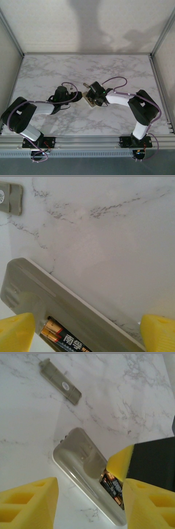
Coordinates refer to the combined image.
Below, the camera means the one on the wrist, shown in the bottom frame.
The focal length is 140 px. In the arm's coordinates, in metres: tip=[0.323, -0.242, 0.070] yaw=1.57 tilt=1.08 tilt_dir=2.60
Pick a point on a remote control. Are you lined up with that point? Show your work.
Remote control: at (79, 452)
Spot straight below the gripper: (47, 486)
Error right in the image ≈ 0.018 m
Error up in the image ≈ 0.033 m
Image right, in the arm's axes = (cos(yaw), sin(yaw)) = (cos(1.57), sin(1.57)) = (0.001, 1.000)
Image up, in the arm's axes = (-sin(yaw), cos(yaw)) = (-1.000, 0.001)
Move = error right * image right + error up * image up = 0.018 * (0.001, 1.000) + 0.033 * (-1.000, 0.001) = (-0.033, 0.018) m
New position = tip + move = (0.323, -0.242) + (-0.033, 0.018) = (0.290, -0.224) m
Distance to move = sqrt((-0.033)^2 + 0.018^2) = 0.038 m
Lined up (within 0.02 m)? 0.038 >= 0.02, so no
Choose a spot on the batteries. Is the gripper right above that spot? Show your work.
Batteries: at (113, 487)
Spot straight below the gripper: (47, 486)
Error right in the image ≈ 0.072 m
Error up in the image ≈ 0.001 m
Image right, in the arm's axes = (cos(yaw), sin(yaw)) = (cos(1.57), sin(1.57)) = (0.001, 1.000)
Image up, in the arm's axes = (-sin(yaw), cos(yaw)) = (-1.000, 0.001)
Move = error right * image right + error up * image up = 0.072 * (0.001, 1.000) + 0.001 * (-1.000, 0.001) = (-0.001, 0.072) m
New position = tip + move = (0.323, -0.242) + (-0.001, 0.072) = (0.322, -0.170) m
Distance to move = sqrt((-0.001)^2 + 0.072^2) = 0.072 m
Lined up (within 0.02 m)? 0.072 >= 0.02, so no
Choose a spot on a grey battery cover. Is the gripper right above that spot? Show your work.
Grey battery cover: at (61, 385)
Spot straight below the gripper: (47, 486)
Error right in the image ≈ 0.000 m
Error up in the image ≈ 0.117 m
Image right, in the arm's axes = (cos(yaw), sin(yaw)) = (cos(1.57), sin(1.57)) = (0.001, 1.000)
Image up, in the arm's axes = (-sin(yaw), cos(yaw)) = (-1.000, 0.001)
Move = error right * image right + error up * image up = 0.000 * (0.001, 1.000) + 0.117 * (-1.000, 0.001) = (-0.117, 0.000) m
New position = tip + move = (0.323, -0.242) + (-0.117, 0.000) = (0.206, -0.242) m
Distance to move = sqrt((-0.117)^2 + 0.000^2) = 0.117 m
Lined up (within 0.02 m)? 0.117 >= 0.02, so no
